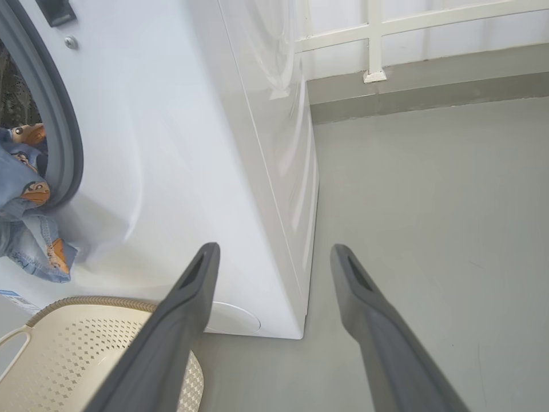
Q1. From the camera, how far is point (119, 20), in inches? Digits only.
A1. 6.0

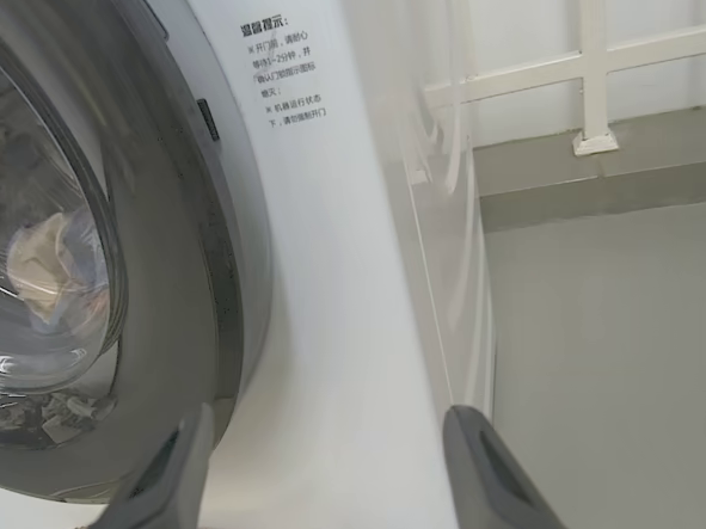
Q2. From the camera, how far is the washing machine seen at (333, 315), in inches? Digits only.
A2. 12.6

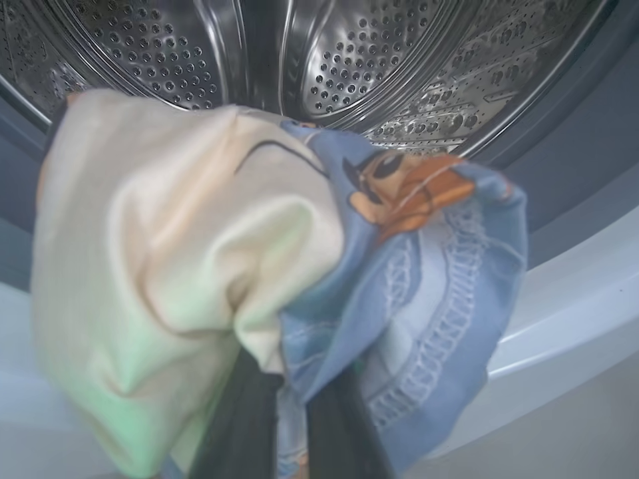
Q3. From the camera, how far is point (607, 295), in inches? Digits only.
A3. 7.0

